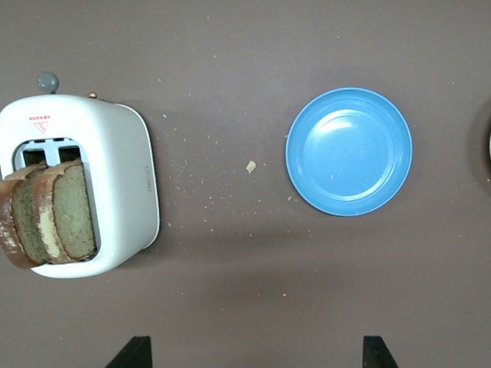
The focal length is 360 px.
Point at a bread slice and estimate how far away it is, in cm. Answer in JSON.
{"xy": [12, 208], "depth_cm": 35.7}
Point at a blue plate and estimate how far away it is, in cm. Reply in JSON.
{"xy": [349, 141], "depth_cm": 57.1}
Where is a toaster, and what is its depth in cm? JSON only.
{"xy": [53, 129], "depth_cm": 41.0}
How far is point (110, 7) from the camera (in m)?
0.54
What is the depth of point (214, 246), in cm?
60.3
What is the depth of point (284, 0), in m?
0.54
